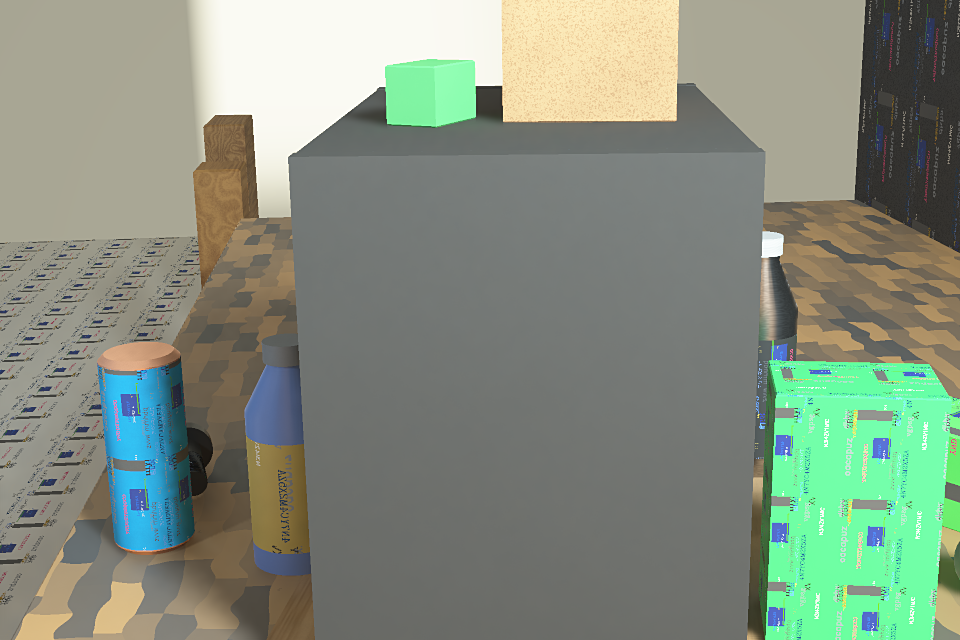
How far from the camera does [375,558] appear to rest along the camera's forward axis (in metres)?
0.690

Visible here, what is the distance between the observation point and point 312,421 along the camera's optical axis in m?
0.672

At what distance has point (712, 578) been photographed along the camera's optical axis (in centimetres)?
68.2

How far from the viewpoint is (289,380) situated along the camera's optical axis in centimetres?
83.4

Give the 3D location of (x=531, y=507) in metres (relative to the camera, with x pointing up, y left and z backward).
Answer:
(-0.095, -0.026, -0.677)

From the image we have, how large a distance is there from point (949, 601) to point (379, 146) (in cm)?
44.1

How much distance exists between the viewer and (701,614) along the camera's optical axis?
2.256ft

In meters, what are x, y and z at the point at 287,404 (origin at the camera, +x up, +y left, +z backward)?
(-0.052, 0.119, -0.830)

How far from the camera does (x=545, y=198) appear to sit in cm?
63.5

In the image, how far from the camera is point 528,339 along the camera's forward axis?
0.654 metres

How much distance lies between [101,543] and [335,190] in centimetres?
39.0

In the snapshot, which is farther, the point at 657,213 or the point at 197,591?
the point at 197,591

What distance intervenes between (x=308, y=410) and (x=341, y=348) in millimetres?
37

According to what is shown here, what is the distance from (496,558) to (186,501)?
292 mm

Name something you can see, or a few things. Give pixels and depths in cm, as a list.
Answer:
- box (852, 500): 73.0 cm
- bottle (278, 462): 83.5 cm

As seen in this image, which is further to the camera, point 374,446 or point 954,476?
point 954,476

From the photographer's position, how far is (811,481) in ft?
2.395
